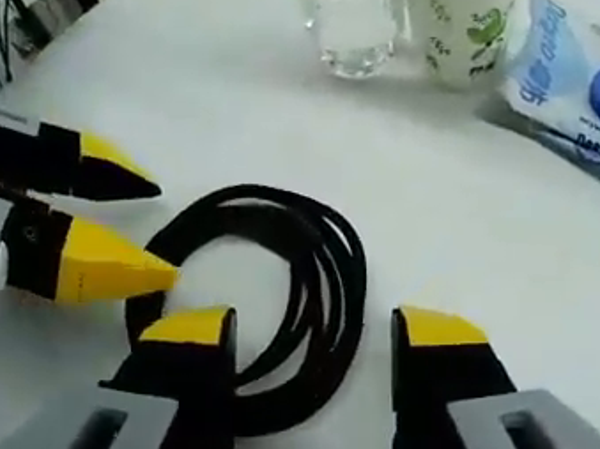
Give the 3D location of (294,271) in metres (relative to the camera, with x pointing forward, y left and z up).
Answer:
(0.150, 0.002, -0.019)

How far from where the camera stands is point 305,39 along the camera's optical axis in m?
0.24

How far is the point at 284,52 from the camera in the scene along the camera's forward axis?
237mm

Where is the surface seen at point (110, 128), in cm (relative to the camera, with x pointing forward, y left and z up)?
(24.2, 14.0, 6.4)

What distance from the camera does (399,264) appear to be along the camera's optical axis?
0.486 ft

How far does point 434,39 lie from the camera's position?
0.518ft

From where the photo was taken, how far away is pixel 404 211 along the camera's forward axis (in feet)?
0.52

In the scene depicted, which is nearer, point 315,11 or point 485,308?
point 485,308

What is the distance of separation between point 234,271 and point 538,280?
0.419ft

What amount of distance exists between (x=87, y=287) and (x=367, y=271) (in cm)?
10.6

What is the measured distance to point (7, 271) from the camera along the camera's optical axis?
9.3 cm

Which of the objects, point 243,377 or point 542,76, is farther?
point 542,76

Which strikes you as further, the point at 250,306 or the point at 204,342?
the point at 250,306

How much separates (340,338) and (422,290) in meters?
0.04

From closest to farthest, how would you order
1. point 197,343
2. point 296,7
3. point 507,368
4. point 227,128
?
point 197,343, point 507,368, point 227,128, point 296,7

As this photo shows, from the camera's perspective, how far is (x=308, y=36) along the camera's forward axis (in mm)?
240

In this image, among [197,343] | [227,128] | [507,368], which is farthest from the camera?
[227,128]

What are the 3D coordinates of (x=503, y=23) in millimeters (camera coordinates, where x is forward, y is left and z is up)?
(140, -99, 91)

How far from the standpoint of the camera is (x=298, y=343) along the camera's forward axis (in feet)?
0.45

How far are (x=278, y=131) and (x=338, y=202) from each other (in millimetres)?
59

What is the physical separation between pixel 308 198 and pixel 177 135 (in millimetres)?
108

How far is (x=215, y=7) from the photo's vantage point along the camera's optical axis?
301 mm

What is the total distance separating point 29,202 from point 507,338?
7.01 inches
